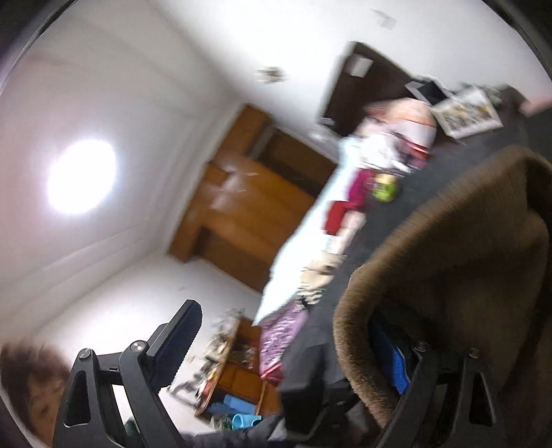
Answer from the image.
less depth (pixel (440, 153) vs pixel (247, 341)): Pixel (440, 153)
less depth (pixel (340, 113) vs pixel (185, 273)): Pixel (340, 113)
depth of pixel (328, 135): 2.5 m
